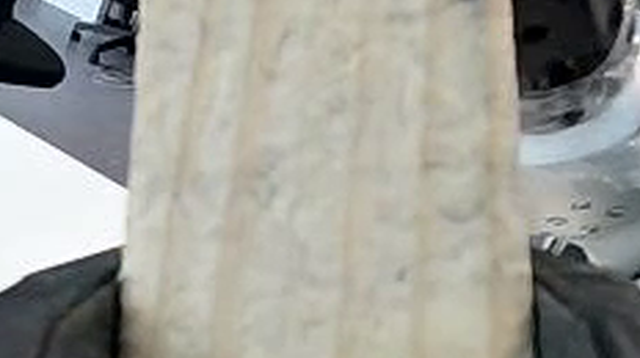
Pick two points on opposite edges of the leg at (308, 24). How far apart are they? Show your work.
Real size ≈ 3.9 cm
Edge pixels: (142, 24), (511, 24)
Apparent size = 511 - 142 = 369 px
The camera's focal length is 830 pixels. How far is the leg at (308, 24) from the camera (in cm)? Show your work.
Depth = focal length · real size / apparent size = 830 · 3.9 / 369 = 8.8 cm
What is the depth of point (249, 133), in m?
0.084
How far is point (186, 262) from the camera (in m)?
0.083
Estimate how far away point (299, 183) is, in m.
0.083
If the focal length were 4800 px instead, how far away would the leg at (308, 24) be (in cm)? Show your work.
Depth = focal length · real size / apparent size = 4800 · 3.9 / 369 = 50.7 cm
